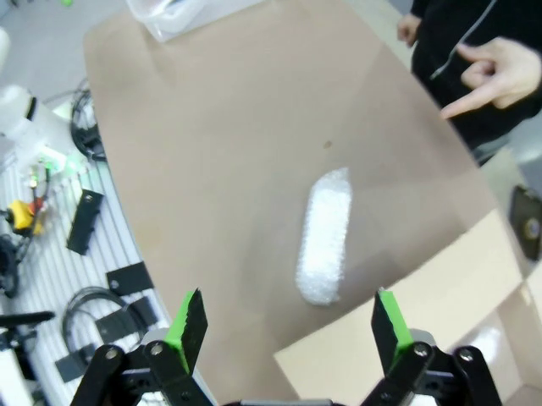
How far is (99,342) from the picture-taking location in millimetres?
573

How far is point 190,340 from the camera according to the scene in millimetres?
114

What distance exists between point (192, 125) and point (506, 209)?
67.23 inches

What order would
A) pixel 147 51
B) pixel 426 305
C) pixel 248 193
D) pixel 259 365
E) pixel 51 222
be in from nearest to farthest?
pixel 426 305, pixel 259 365, pixel 248 193, pixel 147 51, pixel 51 222

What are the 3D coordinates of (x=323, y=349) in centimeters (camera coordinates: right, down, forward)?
(5.8, 15.4, 30.9)

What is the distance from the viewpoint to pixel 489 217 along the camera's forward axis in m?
0.330

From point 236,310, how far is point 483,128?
2.040 ft

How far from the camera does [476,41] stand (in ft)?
1.364

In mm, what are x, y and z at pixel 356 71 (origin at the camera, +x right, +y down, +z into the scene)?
(163, -263, 528)

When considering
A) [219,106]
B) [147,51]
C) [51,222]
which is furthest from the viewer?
[51,222]

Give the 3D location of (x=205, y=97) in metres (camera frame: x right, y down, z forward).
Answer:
(-0.120, -0.205, 0.528)

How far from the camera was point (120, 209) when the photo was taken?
25.24 inches

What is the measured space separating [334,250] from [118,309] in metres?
0.487

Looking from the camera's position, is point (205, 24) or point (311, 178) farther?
point (205, 24)

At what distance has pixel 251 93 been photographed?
0.525 m

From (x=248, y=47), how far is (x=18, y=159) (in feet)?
2.026

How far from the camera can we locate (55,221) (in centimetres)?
64.2

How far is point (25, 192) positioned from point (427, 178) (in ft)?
3.156

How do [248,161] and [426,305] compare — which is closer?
[426,305]

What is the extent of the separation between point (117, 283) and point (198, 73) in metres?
0.466

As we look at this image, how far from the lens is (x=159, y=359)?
0.087m

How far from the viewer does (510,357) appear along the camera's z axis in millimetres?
390

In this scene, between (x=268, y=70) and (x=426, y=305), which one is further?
(x=268, y=70)
